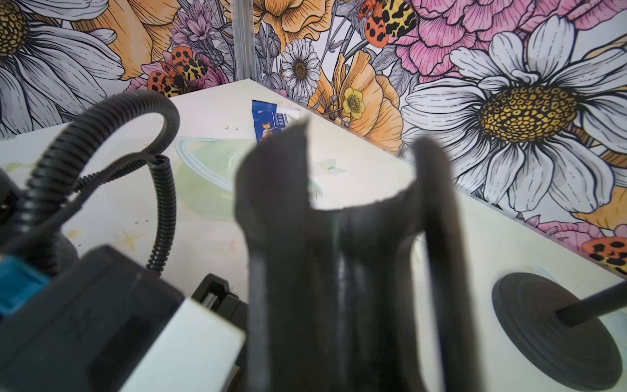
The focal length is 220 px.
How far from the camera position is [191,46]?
0.513m

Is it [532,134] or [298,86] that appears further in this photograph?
[298,86]

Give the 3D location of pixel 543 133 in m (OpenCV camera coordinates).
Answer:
(0.344, -0.098, 0.321)

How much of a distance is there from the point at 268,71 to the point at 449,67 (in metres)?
0.441

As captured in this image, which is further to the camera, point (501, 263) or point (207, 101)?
point (207, 101)

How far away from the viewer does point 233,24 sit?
555 millimetres

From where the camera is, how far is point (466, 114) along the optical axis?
0.368 metres

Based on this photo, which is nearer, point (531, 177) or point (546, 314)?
point (546, 314)

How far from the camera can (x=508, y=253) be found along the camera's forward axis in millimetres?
314

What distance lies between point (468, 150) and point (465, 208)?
4.11 inches

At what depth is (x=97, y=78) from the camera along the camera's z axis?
418mm

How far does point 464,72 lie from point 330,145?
23.7 cm

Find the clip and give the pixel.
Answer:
(356, 224)

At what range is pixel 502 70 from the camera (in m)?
0.317

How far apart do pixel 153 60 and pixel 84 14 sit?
0.110m

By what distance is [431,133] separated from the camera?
0.417m

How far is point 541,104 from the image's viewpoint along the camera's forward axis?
12.11 inches

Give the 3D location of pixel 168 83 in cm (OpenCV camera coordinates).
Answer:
(-32.6, -26.5, 51.3)
